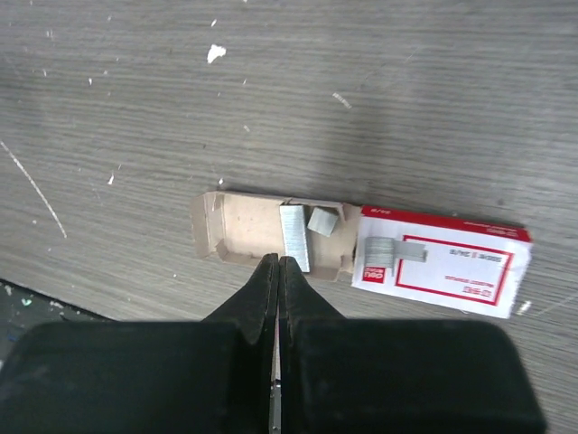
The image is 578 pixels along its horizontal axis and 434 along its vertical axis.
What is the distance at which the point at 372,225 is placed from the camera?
0.515 ft

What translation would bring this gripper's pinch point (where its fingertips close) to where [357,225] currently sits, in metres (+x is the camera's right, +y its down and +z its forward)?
(0.037, -0.016, 0.022)

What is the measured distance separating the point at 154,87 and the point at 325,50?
3.65 inches

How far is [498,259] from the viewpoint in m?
0.143

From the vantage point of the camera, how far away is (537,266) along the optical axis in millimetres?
151

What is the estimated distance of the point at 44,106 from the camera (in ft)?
0.715

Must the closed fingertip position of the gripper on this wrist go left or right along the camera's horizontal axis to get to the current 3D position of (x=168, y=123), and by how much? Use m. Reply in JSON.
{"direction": "left", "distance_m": 0.060}

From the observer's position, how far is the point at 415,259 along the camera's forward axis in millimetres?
156

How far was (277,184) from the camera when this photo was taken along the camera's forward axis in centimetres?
18.1

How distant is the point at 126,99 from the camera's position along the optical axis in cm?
19.5

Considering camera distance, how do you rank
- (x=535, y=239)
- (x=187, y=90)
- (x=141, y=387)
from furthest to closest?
(x=187, y=90), (x=535, y=239), (x=141, y=387)

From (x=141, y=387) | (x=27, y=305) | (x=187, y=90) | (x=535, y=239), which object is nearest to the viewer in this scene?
(x=141, y=387)

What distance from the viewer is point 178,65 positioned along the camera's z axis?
177 millimetres

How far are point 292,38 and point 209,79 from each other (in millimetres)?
46

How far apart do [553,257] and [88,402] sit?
175 millimetres

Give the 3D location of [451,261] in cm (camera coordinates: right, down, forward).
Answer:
(7.1, 1.7, 15.1)

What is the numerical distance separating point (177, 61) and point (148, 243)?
0.372ft

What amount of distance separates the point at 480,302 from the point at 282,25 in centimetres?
14.7

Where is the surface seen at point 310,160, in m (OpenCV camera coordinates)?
(0.012, -0.029, 0.170)

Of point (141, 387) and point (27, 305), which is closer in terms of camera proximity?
point (141, 387)

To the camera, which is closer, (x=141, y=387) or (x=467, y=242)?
(x=141, y=387)

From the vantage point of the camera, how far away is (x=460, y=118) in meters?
0.142

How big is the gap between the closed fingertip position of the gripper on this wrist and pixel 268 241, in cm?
4.6

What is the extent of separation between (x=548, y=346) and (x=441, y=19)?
15.0 cm

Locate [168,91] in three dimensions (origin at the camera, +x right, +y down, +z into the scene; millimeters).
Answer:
(-60, -67, 184)

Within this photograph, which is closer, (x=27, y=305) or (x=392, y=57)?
(x=392, y=57)

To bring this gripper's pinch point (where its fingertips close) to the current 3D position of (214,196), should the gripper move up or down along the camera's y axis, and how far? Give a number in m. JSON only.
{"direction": "up", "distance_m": 0.031}
